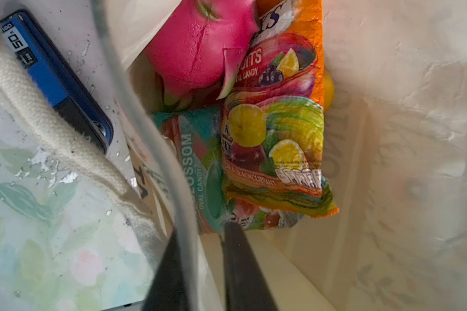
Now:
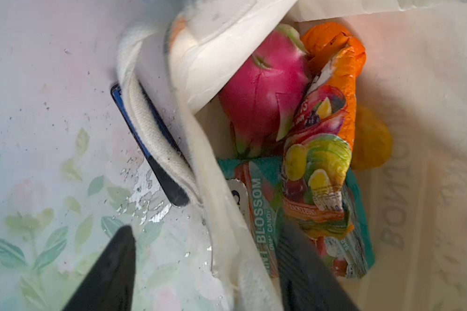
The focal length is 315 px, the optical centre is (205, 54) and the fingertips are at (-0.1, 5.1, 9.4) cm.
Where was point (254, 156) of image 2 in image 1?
[183, 108]
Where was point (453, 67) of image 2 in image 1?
[418, 9]
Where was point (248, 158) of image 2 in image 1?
[176, 111]
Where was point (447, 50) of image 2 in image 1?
out of view
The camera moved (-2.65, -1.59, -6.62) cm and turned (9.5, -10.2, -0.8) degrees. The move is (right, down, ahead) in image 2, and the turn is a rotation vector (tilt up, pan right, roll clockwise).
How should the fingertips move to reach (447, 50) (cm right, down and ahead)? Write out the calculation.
Match in image 1: out of view, so can't triangulate
Estimated depth ≈ 24.0 cm
Right of the camera = (x - centre x) * depth / focal length = (447 - 205) * 24.0 / 315 = 18.4 cm
Down from the camera = (y - centre y) * depth / focal length = (50 - 54) * 24.0 / 315 = -0.3 cm
Offset = (right, down, depth) - fingertips = (18.4, -0.3, 24.0) - (-0.1, 5.1, 9.4) = (18.5, -5.4, 14.6) cm
Would closing now pinch that exact spot? no
